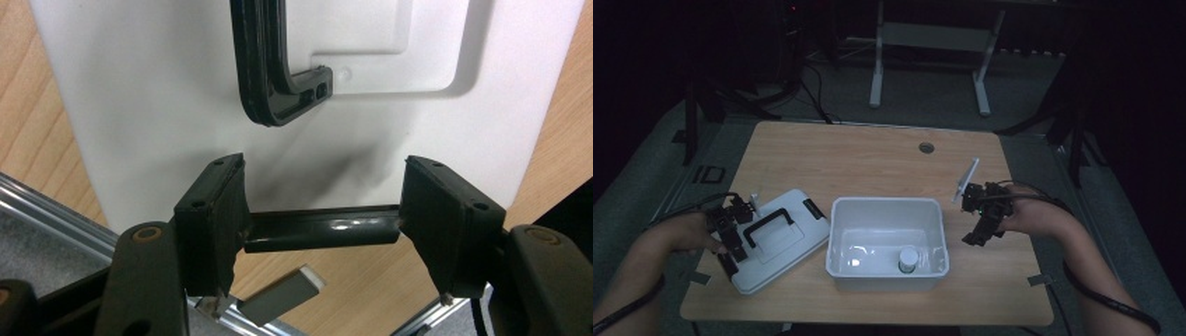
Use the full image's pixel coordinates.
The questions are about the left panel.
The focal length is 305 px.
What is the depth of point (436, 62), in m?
0.110
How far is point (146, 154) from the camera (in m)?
0.112
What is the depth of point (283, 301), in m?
0.172
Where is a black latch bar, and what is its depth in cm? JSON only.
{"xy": [322, 232], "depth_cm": 12.6}
